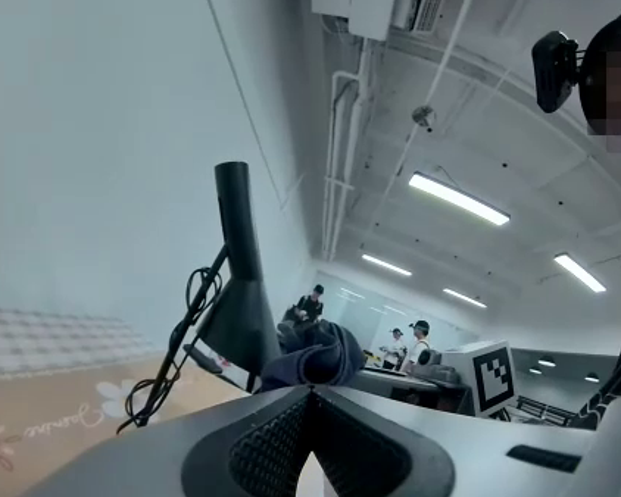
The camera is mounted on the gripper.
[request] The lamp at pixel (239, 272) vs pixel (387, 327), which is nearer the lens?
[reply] the lamp at pixel (239, 272)
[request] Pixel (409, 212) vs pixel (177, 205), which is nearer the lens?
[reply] pixel (177, 205)
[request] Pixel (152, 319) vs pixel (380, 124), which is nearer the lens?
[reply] pixel (152, 319)
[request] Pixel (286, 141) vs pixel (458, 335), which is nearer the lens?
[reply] pixel (286, 141)
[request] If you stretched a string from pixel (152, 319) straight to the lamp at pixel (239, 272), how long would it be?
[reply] 1.21m
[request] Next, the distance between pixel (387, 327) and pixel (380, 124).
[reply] 4.20m
